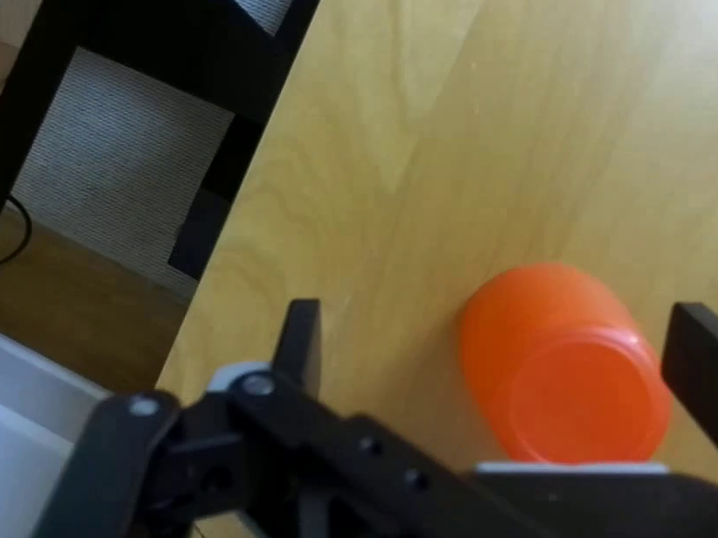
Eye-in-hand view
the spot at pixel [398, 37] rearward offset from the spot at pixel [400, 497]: 200 mm.
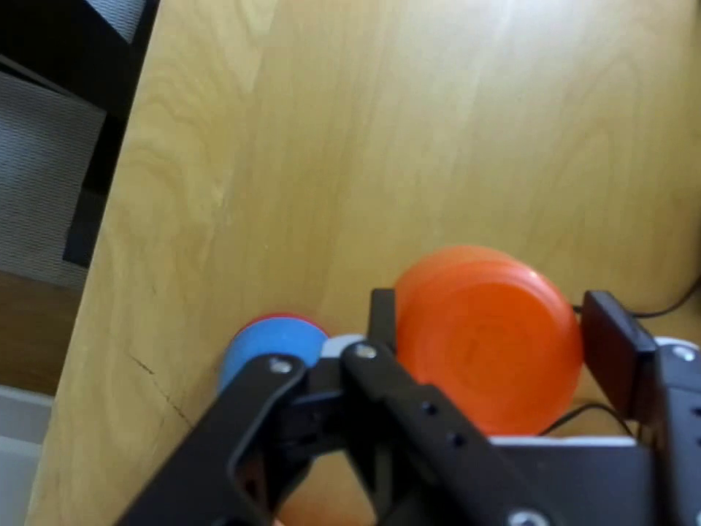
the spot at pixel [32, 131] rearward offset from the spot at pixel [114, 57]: 335 mm.
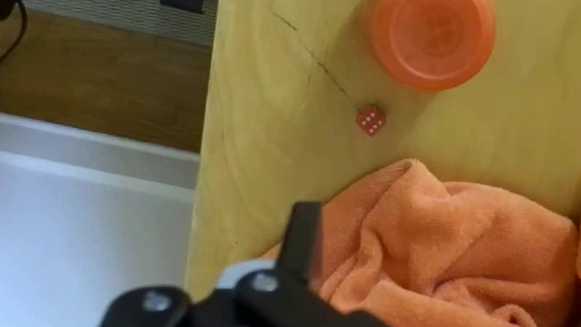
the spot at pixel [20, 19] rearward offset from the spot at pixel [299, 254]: 1135 mm.
